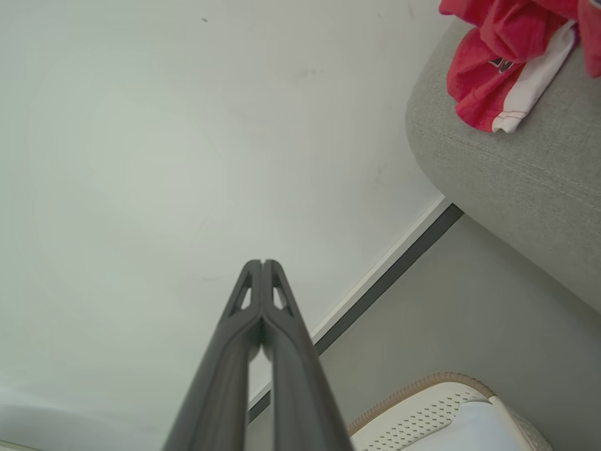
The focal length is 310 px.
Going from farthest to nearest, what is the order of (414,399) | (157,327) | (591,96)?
(157,327) → (414,399) → (591,96)

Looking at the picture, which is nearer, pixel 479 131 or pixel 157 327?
pixel 479 131

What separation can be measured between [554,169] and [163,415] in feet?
3.421

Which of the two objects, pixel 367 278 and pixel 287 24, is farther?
pixel 367 278

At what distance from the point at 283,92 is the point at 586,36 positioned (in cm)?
40.2

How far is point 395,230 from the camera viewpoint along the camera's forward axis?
668 millimetres

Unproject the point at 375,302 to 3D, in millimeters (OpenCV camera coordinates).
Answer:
(184, 192, 767)

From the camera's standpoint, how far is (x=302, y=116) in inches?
20.96

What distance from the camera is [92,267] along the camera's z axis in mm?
586

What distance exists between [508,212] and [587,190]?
83mm

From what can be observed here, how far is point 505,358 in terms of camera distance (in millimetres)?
483

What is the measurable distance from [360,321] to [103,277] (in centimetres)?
61.3

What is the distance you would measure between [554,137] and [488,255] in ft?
1.426

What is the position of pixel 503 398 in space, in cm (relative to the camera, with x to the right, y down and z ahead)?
(30.4, 26.0, 45.8)

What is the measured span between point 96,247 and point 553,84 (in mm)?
693

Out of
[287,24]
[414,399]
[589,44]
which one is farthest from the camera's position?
[287,24]

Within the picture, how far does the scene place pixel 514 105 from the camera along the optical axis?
24.3cm

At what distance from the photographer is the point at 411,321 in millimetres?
657

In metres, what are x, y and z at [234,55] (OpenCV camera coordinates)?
(-0.102, -0.260, 0.474)

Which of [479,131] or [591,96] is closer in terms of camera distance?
[591,96]

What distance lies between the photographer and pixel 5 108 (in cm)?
44.0

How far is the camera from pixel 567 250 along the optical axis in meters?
0.229

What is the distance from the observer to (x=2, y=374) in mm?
675
